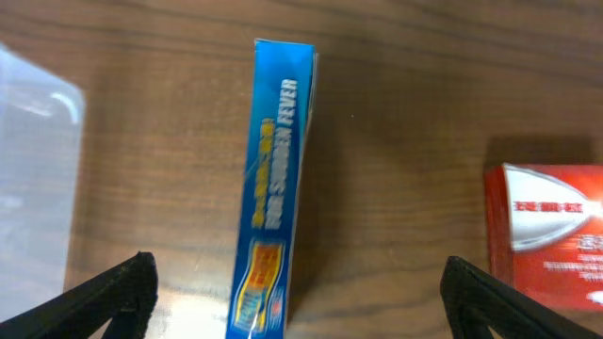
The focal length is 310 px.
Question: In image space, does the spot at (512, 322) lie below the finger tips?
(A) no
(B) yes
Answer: B

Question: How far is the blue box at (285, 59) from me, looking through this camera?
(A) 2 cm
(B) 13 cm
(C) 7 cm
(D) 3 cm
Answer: B

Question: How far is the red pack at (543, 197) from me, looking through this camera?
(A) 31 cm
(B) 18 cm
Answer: B

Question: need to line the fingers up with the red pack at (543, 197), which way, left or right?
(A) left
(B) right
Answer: B

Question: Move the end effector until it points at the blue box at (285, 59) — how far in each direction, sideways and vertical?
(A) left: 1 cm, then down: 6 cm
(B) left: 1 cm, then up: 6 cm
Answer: B

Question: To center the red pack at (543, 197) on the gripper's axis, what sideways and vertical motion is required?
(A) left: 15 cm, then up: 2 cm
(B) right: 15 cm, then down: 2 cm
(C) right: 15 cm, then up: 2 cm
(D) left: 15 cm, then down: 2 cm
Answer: B

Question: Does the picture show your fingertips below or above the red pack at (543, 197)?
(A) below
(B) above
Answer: A

